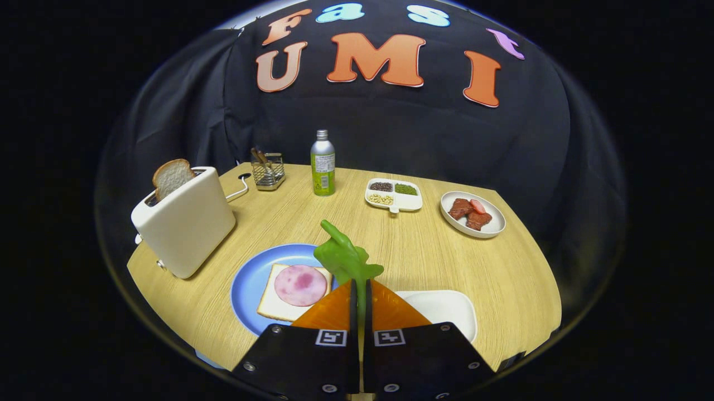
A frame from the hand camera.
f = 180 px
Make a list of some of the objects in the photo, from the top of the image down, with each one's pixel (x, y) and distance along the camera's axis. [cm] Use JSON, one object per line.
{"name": "green bottle", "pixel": [322, 152], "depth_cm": 42.2}
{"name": "metal wire basket", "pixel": [269, 176], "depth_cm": 48.5}
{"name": "white divided tray", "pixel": [401, 202], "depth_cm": 46.8}
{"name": "brown meat piece", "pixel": [461, 207], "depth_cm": 44.3}
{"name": "brown meat piece", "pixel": [475, 221], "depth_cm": 40.6}
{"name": "white round bowl", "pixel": [498, 223], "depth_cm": 41.0}
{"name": "blue plate", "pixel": [249, 283], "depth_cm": 22.1}
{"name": "pink ham slice", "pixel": [298, 285], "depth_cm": 23.1}
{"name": "bread slice", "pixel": [270, 306], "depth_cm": 19.2}

